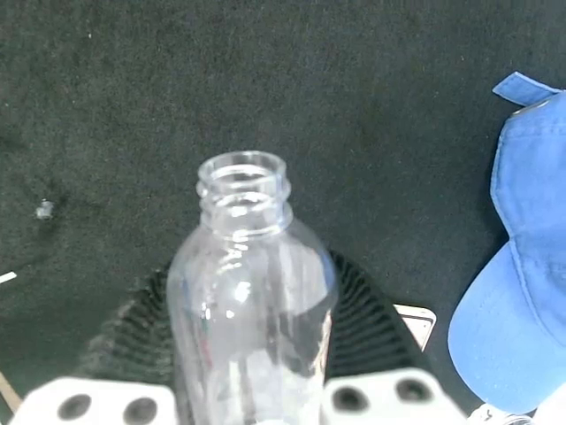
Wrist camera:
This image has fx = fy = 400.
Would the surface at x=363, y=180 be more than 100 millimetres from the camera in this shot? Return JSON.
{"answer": true}
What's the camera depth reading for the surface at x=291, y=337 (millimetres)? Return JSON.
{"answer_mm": 104}
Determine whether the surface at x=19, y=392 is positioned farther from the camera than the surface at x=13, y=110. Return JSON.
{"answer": true}
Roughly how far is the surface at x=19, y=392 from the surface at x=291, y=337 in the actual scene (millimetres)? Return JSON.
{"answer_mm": 213}
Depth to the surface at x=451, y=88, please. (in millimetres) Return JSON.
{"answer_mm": 239}
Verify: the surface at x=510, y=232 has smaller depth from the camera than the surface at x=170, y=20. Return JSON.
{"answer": false}
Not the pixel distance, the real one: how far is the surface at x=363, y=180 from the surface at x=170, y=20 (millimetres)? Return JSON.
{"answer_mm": 137}
